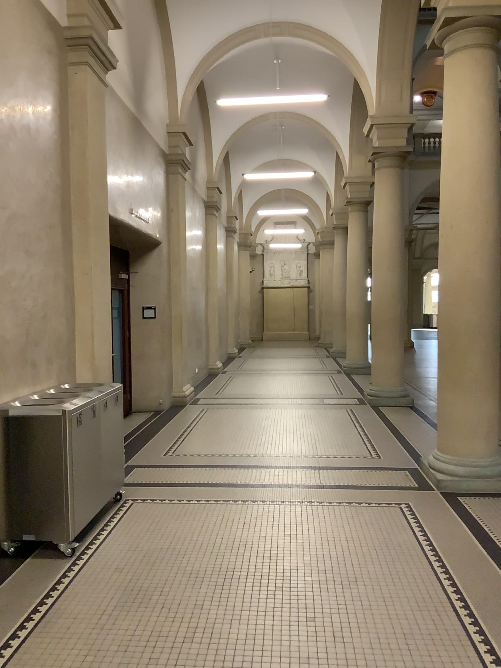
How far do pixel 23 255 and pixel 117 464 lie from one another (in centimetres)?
181

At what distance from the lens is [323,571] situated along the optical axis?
11.2ft

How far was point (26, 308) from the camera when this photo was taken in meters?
4.29

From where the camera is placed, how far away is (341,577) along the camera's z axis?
132 inches

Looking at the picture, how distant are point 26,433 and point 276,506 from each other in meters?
2.04

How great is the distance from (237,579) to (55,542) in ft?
4.34

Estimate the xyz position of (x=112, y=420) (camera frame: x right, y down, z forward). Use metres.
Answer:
(-1.08, 0.74, 4.39)

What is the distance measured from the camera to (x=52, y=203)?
487cm

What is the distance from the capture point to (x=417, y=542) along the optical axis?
379 centimetres

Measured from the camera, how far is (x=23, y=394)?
4.24m

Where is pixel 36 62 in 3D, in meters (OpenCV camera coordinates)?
(-1.69, -2.09, 4.39)

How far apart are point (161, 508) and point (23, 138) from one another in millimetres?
3071

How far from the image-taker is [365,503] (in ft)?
14.9

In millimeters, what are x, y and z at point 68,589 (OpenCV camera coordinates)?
(-1064, 1541, 3252)

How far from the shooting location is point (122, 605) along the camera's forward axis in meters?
3.07

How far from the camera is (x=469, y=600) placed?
307cm
